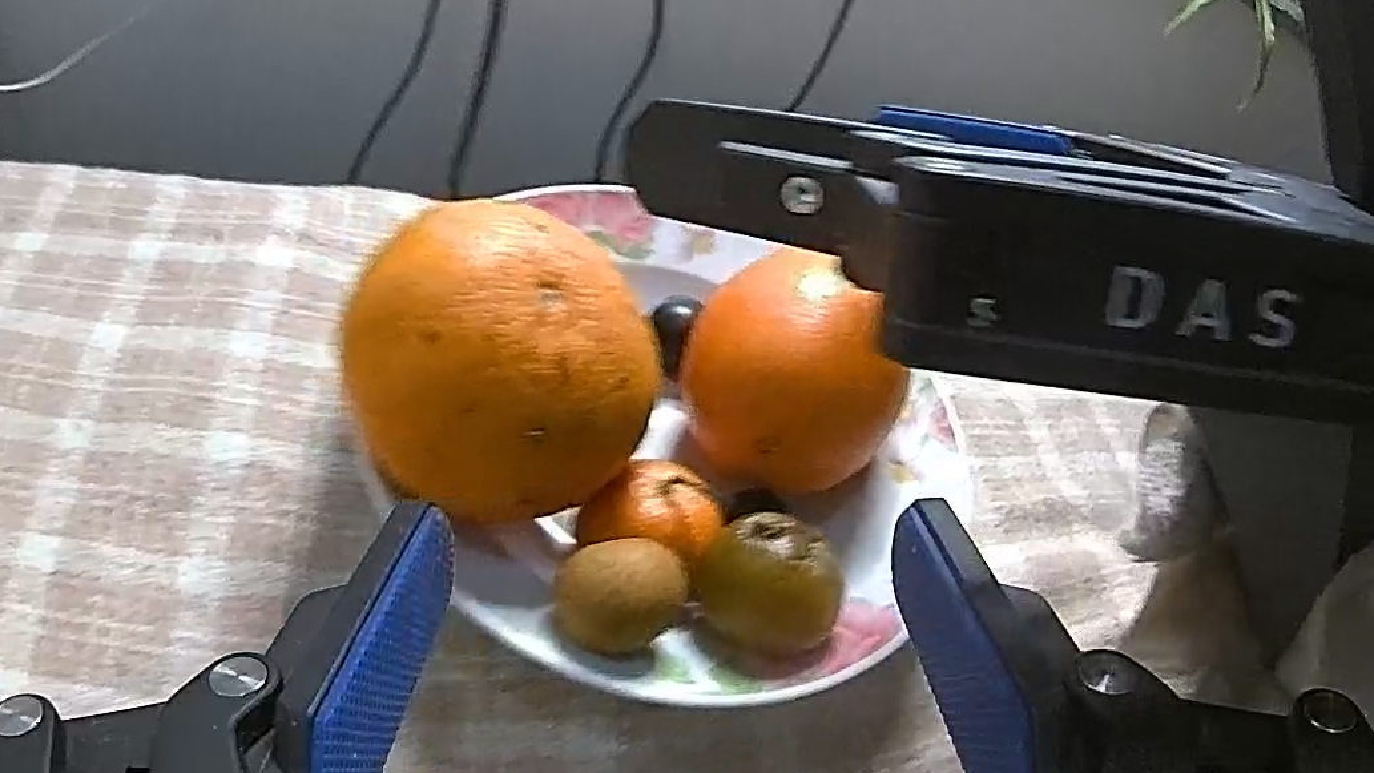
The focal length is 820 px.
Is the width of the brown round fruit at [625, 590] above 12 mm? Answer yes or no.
Yes
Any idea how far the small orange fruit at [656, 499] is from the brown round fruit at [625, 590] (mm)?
32 mm
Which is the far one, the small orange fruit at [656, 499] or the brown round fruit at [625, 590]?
The small orange fruit
